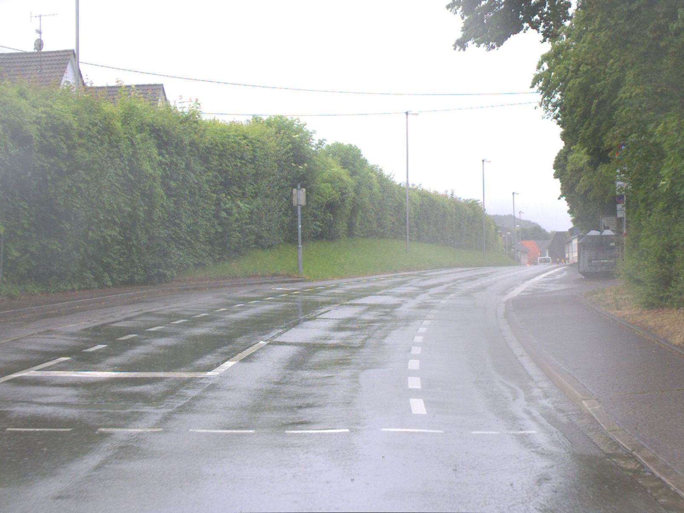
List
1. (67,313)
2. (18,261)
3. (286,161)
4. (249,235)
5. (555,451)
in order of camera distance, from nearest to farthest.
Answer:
(555,451) → (67,313) → (18,261) → (249,235) → (286,161)

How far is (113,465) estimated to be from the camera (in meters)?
9.71

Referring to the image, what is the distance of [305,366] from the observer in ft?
168

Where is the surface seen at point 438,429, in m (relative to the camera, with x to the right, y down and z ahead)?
(0.74, 1.31, 11.17)

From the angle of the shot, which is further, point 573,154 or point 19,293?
point 19,293

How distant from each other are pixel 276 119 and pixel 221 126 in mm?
10463

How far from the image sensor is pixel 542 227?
36.5 ft

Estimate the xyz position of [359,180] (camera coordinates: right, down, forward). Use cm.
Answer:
(75, -323, 6285)

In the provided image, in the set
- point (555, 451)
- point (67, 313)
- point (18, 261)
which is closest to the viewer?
point (555, 451)

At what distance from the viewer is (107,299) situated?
32531 mm

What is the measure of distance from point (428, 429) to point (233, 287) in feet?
104

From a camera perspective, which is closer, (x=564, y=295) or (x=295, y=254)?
(x=564, y=295)

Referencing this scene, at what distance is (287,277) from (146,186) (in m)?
11.9

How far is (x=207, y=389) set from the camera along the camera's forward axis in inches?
559

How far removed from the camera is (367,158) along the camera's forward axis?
68.3 metres

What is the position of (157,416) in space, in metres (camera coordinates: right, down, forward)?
(-1.54, 1.33, 12.26)

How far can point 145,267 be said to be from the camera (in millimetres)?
38824

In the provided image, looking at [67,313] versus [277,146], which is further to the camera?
[277,146]

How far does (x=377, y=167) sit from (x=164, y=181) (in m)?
30.2

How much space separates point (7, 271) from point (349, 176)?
33.9 metres

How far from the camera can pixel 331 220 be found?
201 ft

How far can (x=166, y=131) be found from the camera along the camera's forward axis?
39748 mm

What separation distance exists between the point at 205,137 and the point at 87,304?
1157cm
